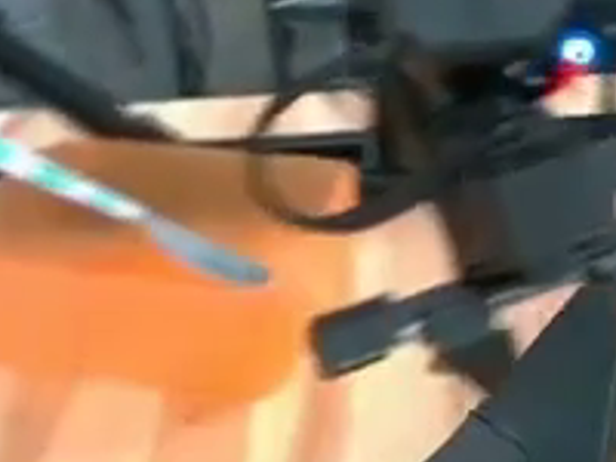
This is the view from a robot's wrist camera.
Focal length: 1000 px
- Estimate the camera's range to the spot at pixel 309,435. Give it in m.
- 0.473 m
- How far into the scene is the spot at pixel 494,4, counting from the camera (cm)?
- 31.8 cm
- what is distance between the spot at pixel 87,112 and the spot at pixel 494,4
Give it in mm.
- 367 mm
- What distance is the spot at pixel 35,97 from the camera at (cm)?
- 62.8 cm
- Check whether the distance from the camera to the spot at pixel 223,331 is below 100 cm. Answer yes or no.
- yes
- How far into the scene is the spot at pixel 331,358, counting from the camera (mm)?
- 373 mm
